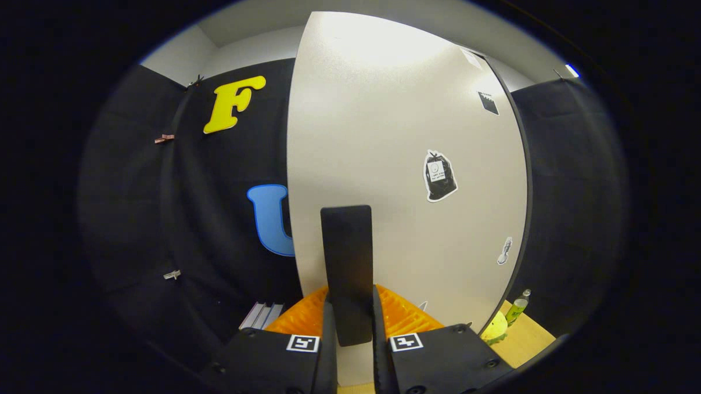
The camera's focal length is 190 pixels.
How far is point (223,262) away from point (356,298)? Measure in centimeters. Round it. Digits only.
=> 66
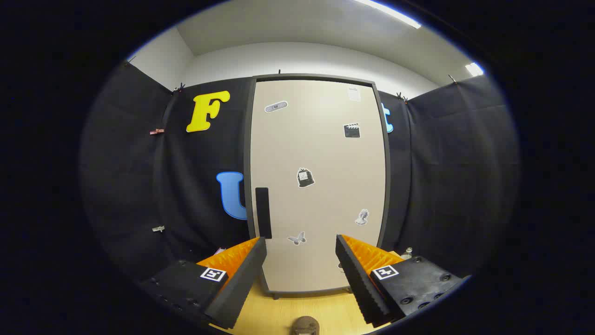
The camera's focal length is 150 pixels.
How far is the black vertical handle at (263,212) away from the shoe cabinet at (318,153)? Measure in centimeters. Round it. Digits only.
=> 20
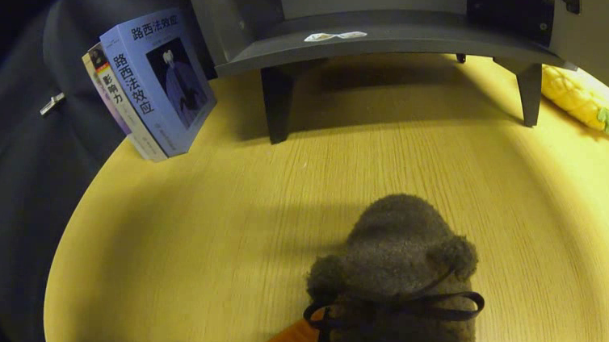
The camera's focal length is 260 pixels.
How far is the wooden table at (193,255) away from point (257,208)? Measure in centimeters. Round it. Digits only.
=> 7
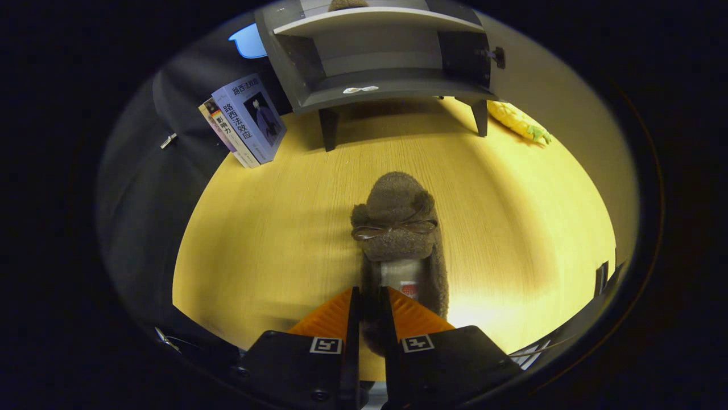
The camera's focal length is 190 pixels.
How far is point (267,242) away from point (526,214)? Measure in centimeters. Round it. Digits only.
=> 37
